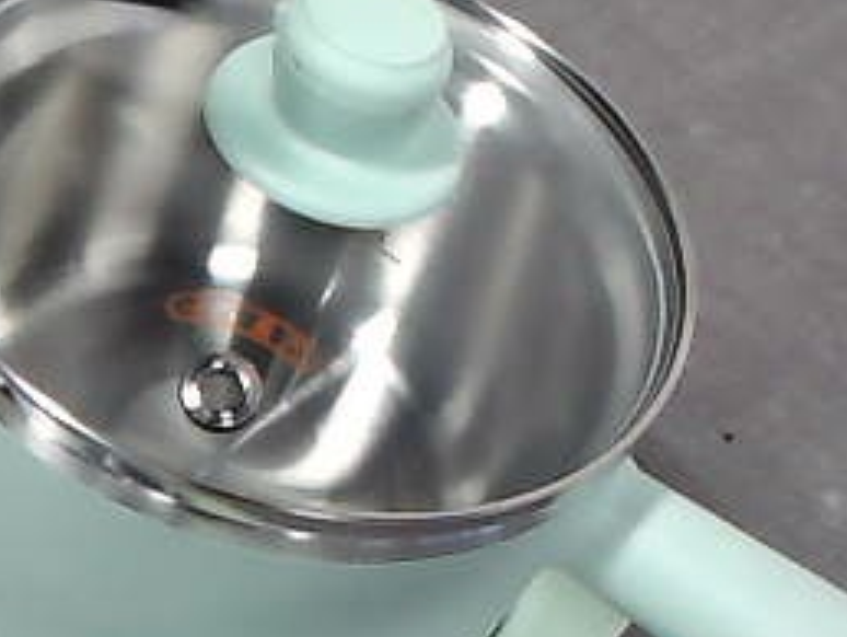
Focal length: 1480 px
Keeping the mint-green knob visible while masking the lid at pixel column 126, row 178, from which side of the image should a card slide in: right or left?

Left

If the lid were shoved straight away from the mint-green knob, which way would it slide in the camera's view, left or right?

Left

